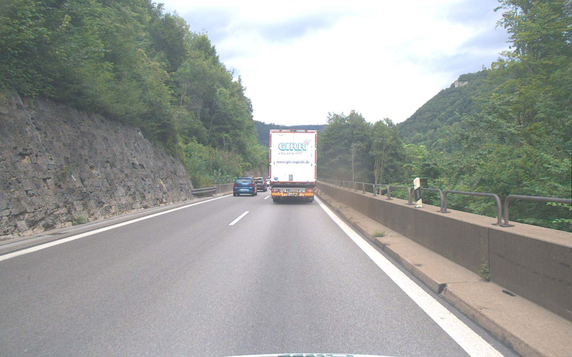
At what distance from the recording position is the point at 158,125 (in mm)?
27877

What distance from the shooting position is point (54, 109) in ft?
52.8

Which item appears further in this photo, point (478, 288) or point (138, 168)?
point (138, 168)

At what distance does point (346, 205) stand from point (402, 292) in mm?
16918

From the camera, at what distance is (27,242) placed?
11036 mm

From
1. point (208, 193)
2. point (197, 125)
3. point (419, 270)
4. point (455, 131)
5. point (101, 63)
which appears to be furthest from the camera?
point (197, 125)

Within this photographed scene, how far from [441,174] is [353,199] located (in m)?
8.99

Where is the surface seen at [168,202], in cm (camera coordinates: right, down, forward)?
(-651, 137, 2556)

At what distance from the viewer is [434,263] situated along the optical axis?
7.89 metres

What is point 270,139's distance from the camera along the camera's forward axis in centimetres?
2554

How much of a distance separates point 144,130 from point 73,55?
8658 mm

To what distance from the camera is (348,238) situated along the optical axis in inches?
480

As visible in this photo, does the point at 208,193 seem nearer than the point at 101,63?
No

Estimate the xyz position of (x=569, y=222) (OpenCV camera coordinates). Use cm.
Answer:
(1089, 174, 1881)

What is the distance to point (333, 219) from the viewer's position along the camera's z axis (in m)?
17.6

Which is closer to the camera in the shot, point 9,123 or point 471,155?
point 9,123

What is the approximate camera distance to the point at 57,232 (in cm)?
1301

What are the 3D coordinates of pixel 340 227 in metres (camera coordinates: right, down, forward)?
(1.53, 1.52, 14.77)

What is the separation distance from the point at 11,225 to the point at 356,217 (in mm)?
10359

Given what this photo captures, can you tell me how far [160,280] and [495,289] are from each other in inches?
183

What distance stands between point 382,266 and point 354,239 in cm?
342

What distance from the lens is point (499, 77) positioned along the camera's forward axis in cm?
3588

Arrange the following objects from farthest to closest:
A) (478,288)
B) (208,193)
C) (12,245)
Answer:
(208,193)
(12,245)
(478,288)
